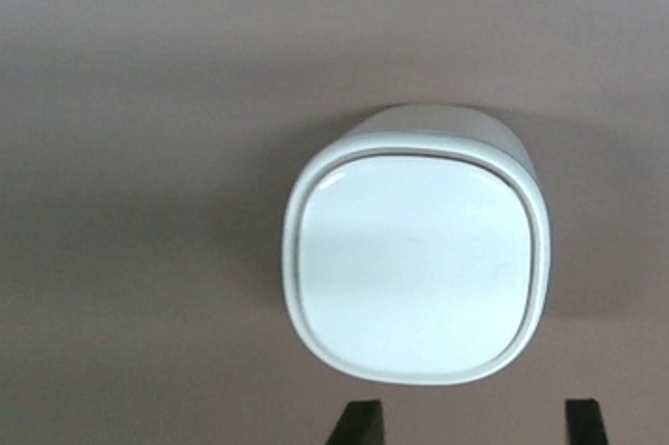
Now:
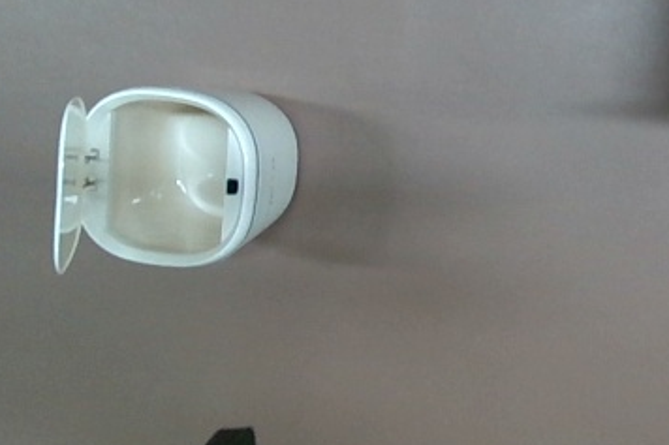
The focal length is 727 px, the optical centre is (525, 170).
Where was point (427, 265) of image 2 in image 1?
out of view
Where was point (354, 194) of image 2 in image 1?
[605, 231]
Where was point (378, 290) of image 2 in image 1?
[634, 347]
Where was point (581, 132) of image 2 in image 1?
out of view
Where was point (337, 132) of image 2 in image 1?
[583, 152]
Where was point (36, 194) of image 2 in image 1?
[179, 253]
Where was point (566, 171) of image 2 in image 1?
out of view
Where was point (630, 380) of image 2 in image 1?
out of view
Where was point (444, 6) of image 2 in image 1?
out of view
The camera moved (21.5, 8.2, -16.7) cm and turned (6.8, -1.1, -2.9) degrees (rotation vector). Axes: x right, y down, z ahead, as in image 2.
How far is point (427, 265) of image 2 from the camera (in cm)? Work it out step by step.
In image 1: out of view, so can't triangulate
Estimated depth ≈ 66.3 cm
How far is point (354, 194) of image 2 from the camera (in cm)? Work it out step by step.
In image 1: (605, 231)
Lens distortion: small
Without the rotation = (605, 231) rotated by (-6.8, 1.1, 2.9) degrees = (615, 324)
Disparity in x = 615 − 354 = 261 px
Pixels from centre = 615 − 525 = 90 px
Depth = (focal length × move right − pixels from centre × move ahead) / disparity = (727 × 21.5 − 90 × (-16.7)) / 261 = (15630.5 − (-1503)) / 261 = 17133.5 / 261 = 65.6 cm
